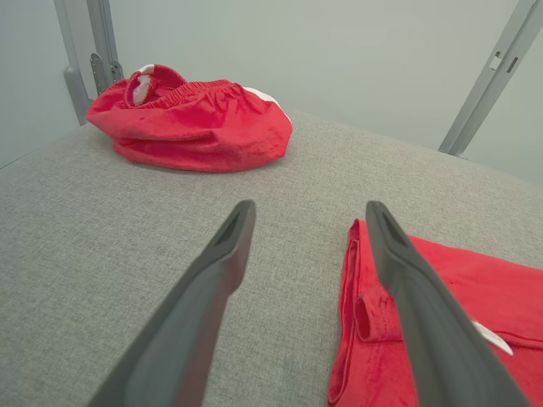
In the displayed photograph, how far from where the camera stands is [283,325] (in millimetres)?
186

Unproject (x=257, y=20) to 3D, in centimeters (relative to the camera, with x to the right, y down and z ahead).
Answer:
(-3.6, -45.3, 67.0)

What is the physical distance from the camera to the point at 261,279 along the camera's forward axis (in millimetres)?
207

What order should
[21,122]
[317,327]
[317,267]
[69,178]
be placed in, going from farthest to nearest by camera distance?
[21,122], [69,178], [317,267], [317,327]

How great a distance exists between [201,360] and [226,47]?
809mm

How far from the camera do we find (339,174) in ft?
1.014

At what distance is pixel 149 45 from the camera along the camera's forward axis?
0.792 m

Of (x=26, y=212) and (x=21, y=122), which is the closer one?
(x=26, y=212)

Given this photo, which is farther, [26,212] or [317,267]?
[26,212]

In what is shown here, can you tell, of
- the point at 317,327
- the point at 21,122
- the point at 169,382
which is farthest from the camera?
the point at 21,122

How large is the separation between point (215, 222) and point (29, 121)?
726 millimetres

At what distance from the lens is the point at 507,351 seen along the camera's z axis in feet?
0.548

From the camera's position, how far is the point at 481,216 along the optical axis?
281mm

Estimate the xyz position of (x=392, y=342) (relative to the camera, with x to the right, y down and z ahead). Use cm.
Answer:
(7.8, 9.0, 17.2)

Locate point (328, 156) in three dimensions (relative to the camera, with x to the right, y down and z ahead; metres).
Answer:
(0.071, -0.058, 0.335)

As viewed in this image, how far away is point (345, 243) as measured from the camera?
23.5 centimetres

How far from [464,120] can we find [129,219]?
77.4 cm

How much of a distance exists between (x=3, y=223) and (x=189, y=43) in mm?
691

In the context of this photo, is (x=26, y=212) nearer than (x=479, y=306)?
No

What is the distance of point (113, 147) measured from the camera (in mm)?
300

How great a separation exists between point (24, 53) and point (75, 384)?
765 mm

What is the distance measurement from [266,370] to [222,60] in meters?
0.777

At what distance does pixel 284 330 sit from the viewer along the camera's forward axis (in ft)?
0.602
